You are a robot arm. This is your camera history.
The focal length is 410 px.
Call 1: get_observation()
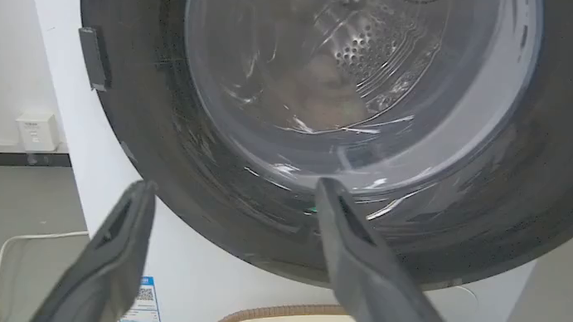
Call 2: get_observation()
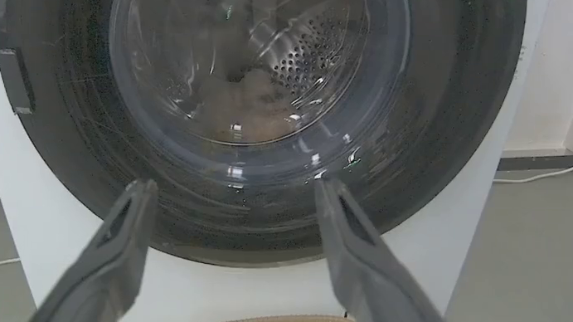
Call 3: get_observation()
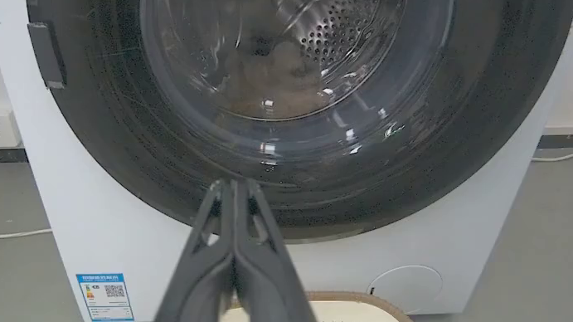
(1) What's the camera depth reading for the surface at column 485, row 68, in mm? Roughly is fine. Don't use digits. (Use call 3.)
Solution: Four hundred six millimetres.
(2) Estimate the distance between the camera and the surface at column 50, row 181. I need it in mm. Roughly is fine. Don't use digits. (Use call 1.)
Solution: One thousand thirty-two millimetres.
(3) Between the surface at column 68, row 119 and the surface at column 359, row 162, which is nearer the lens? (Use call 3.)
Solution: The surface at column 68, row 119.
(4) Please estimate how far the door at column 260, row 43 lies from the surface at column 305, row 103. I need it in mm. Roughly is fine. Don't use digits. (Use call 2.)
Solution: Ninety millimetres.
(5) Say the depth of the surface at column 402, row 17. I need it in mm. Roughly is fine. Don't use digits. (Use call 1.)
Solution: Four hundred forty-two millimetres.
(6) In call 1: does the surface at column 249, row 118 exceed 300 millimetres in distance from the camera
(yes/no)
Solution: Yes.
